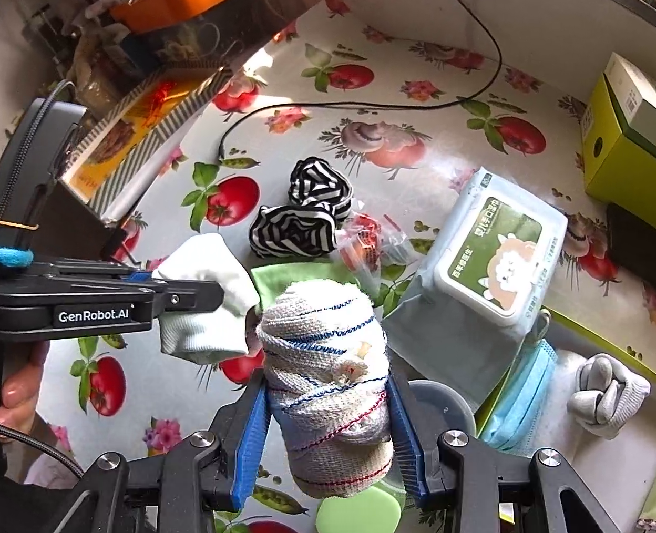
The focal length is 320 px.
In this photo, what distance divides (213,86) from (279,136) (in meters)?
0.211

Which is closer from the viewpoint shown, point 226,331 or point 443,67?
point 226,331

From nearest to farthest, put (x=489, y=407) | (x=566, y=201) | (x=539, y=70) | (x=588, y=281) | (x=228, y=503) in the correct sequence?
(x=228, y=503)
(x=489, y=407)
(x=588, y=281)
(x=566, y=201)
(x=539, y=70)

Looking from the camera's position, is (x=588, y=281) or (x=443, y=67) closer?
(x=588, y=281)

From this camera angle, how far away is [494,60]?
14.95 inches

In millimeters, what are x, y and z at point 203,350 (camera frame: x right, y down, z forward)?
(-80, 53, 192)

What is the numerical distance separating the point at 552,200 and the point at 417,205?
15.5cm

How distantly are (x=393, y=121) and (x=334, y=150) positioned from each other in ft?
0.280

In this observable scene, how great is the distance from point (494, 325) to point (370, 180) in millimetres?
196

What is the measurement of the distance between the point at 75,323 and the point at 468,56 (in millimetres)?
561

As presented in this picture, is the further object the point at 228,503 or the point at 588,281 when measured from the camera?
the point at 588,281

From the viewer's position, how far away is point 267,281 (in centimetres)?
26.8

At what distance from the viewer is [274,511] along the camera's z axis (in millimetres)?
204

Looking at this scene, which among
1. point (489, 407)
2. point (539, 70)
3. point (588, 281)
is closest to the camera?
point (489, 407)

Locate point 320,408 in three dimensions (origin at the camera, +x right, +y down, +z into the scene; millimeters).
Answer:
(-2, 43, 91)

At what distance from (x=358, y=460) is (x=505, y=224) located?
7.39 inches

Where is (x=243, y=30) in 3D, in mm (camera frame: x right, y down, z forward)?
(-164, -473, 500)

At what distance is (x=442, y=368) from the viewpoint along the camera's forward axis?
0.207m

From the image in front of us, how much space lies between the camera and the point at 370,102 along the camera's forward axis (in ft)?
1.246

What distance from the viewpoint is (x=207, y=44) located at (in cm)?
47.1

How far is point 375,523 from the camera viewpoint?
0.472ft

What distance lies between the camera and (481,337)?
188mm

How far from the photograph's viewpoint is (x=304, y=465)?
9.7cm
